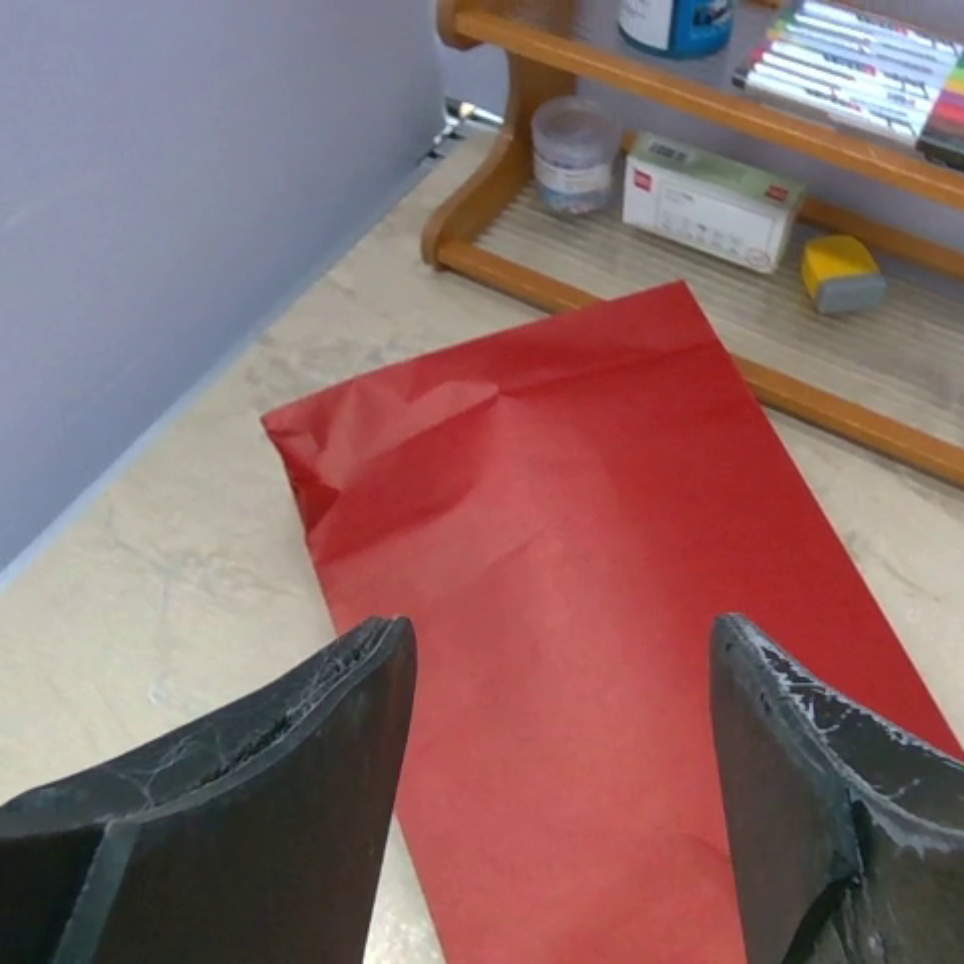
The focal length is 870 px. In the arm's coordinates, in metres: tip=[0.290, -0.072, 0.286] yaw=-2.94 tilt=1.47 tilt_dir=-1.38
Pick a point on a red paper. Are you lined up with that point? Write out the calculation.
Red paper: pixel (551, 493)
Going straight down, the gripper lands at: (546, 889)
Error right in the picture ~ -0.004 m
Error up in the picture ~ 0.163 m
Picture right, in the arm's axes = (cos(yaw), sin(yaw)) = (cos(-2.94), sin(-2.94)) = (-0.980, -0.200)
Picture up, in the arm's axes = (-sin(yaw), cos(yaw)) = (0.200, -0.980)
Move = error right * picture right + error up * picture up = -0.004 * (-0.980, -0.200) + 0.163 * (0.200, -0.980) = (0.037, -0.159) m
Target = tip + move = (0.290, -0.072) + (0.037, -0.159) = (0.327, -0.231) m
Length of the move = sqrt(0.037**2 + (-0.159)**2) = 0.163 m
Lined up (within 0.02 m)? 0.163 >= 0.02, so no
